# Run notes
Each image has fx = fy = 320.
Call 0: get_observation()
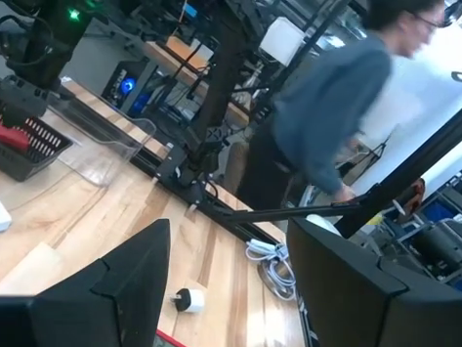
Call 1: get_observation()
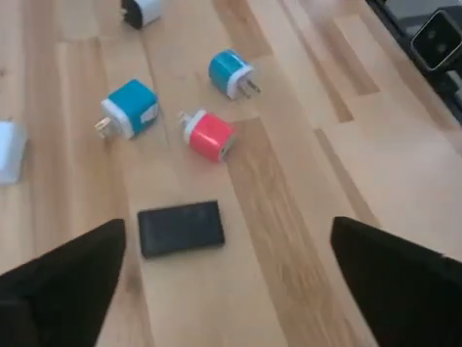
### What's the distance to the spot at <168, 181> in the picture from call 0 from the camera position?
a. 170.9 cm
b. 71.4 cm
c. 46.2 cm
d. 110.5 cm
b

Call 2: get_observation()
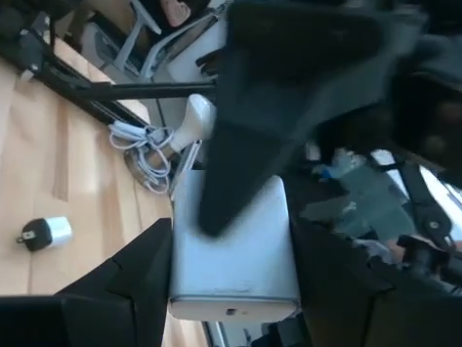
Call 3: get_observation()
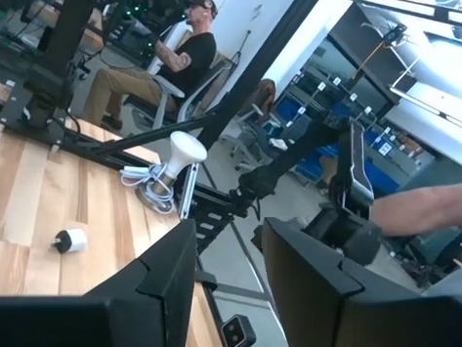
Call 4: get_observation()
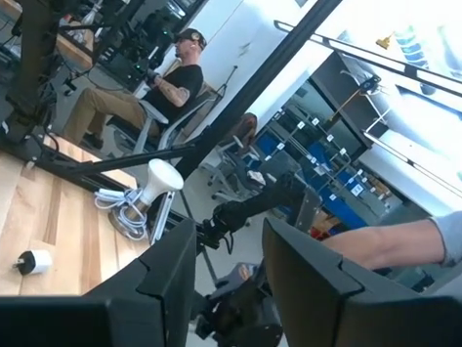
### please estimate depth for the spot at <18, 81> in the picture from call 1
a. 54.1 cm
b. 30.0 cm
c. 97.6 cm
b

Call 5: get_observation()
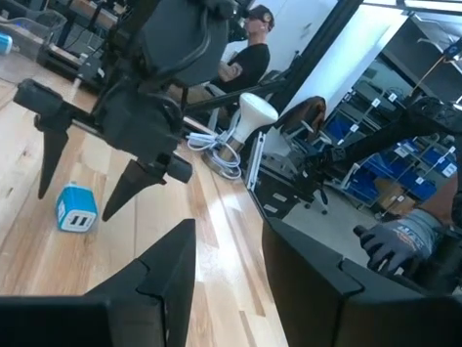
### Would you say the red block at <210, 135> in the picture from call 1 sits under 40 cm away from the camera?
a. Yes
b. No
a

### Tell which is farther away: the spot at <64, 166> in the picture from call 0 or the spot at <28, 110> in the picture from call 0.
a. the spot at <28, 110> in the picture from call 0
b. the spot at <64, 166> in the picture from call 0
b

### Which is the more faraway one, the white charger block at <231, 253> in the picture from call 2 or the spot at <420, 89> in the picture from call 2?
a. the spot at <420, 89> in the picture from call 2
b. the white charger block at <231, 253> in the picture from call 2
a

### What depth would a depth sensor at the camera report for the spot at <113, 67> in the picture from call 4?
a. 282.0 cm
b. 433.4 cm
a

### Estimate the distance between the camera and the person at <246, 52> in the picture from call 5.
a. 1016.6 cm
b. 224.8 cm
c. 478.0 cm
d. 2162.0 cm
b

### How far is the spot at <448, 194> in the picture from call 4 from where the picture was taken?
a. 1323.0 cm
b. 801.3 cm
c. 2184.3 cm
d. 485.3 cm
d

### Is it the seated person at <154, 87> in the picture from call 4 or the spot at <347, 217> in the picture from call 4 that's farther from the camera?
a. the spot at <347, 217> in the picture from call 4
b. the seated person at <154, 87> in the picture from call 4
a

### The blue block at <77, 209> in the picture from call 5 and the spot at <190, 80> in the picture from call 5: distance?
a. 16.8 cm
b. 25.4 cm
a

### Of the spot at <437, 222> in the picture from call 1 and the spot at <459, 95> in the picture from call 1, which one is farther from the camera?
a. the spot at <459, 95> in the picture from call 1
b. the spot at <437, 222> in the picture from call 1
a

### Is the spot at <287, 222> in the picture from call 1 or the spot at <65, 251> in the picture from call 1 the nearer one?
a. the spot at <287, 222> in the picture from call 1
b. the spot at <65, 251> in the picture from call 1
b

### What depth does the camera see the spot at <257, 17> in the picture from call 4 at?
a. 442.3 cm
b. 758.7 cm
a

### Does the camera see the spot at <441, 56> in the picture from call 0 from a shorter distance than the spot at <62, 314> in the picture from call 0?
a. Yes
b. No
b

